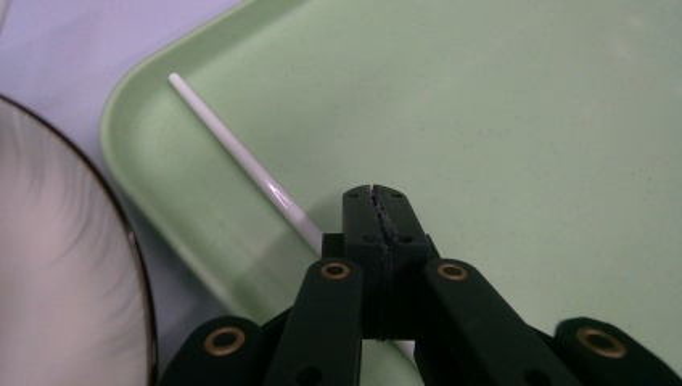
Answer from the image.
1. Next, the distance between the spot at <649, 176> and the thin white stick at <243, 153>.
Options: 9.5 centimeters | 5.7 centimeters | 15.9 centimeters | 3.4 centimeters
15.9 centimeters
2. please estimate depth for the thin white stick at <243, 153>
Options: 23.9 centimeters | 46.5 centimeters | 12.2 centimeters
12.2 centimeters
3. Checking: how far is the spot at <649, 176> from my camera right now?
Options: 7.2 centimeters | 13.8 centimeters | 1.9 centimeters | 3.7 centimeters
13.8 centimeters
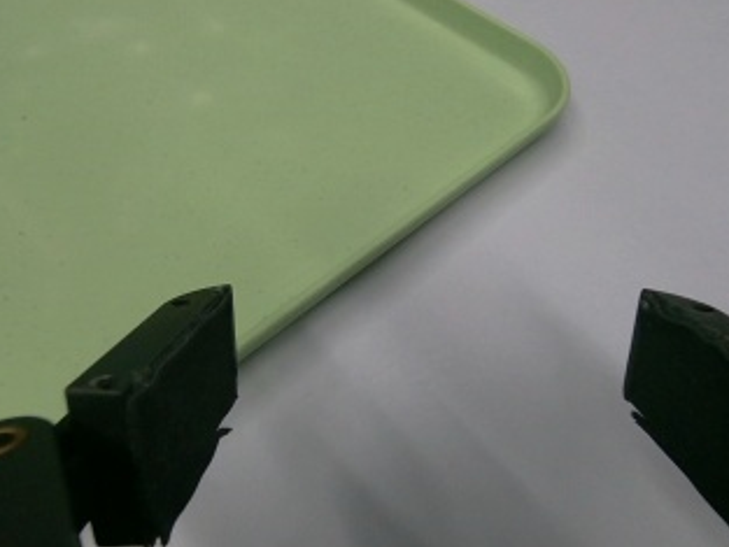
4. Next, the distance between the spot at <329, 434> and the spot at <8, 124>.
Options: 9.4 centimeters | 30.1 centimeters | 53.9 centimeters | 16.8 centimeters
16.8 centimeters
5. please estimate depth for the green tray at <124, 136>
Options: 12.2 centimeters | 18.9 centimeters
18.9 centimeters
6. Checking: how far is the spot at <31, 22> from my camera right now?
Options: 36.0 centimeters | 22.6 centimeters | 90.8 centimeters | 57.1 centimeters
22.6 centimeters
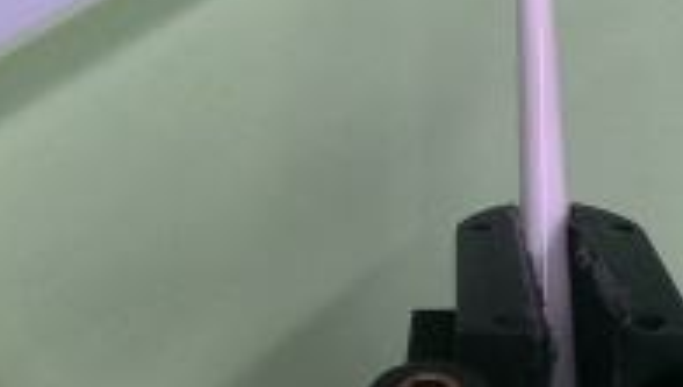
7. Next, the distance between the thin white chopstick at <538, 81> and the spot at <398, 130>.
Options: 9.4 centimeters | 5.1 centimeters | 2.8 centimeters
5.1 centimeters
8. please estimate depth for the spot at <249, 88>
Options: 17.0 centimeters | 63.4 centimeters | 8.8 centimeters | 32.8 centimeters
17.0 centimeters
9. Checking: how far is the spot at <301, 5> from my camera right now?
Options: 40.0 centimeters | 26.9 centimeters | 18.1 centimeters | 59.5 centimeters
18.1 centimeters
